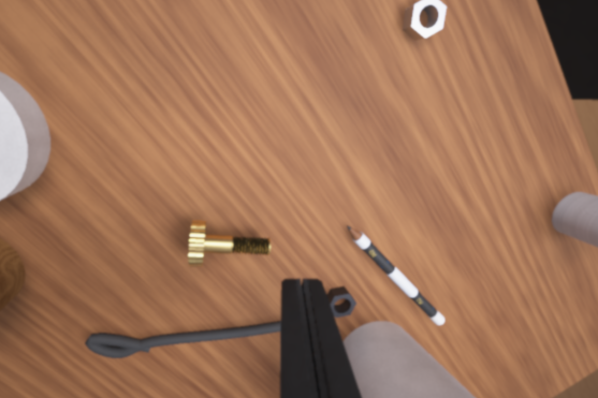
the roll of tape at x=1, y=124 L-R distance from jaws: left by 0.124 meters
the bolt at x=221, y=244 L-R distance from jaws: left by 0.036 meters
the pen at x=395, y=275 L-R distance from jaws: right by 0.068 meters
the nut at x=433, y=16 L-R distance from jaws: right by 0.070 meters
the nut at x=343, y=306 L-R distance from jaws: right by 0.037 meters
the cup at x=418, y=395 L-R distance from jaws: right by 0.061 meters
